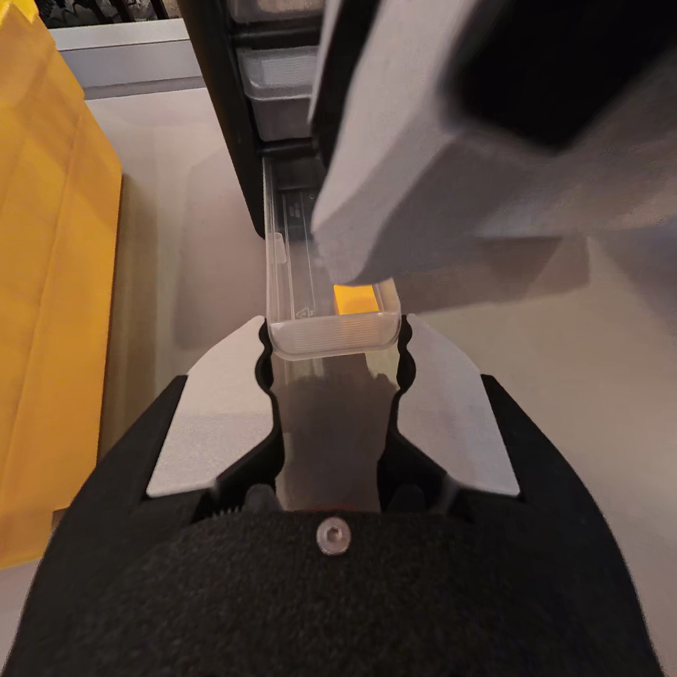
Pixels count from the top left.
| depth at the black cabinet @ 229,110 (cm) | 13.1 |
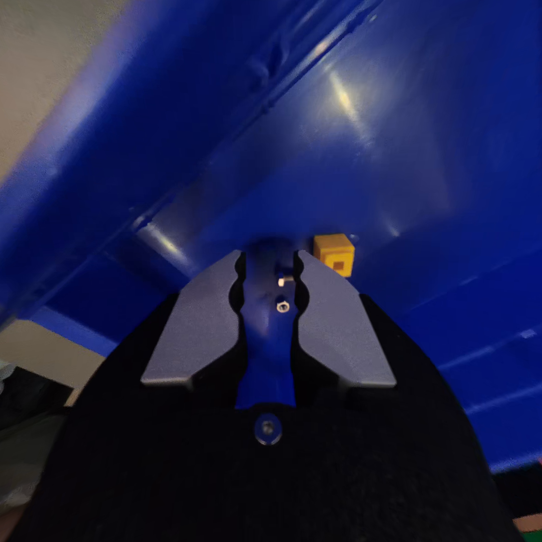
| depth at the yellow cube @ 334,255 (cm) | 13.1 |
